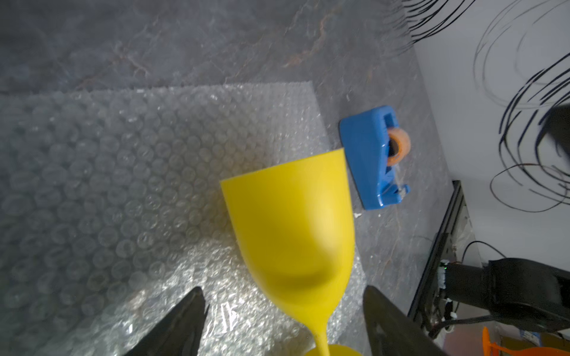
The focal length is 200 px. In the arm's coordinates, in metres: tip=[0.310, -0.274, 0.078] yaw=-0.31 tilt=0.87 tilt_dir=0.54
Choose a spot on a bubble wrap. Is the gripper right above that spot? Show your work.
Bubble wrap: at (115, 225)
Going straight down, the gripper lands at: (225, 262)
Gap right in the image ≈ -0.067 m
Gap up in the image ≈ 0.028 m
Image right, in the arm's axes = (cos(yaw), sin(yaw)) = (cos(-0.31), sin(-0.31)) = (0.952, -0.305)
Image up, in the arm's axes = (-sin(yaw), cos(yaw)) = (0.305, 0.952)
Move = gap right · image right + gap up · image up = -0.067 · (0.952, -0.305) + 0.028 · (0.305, 0.952) = (-0.055, 0.047) m
Target = tip + move = (0.310, -0.274) + (-0.055, 0.047) = (0.255, -0.227) m
Length of the move = √((-0.055)² + 0.047²) = 0.072 m
Lined up (within 0.02 m)? 0.072 ≥ 0.02, so no
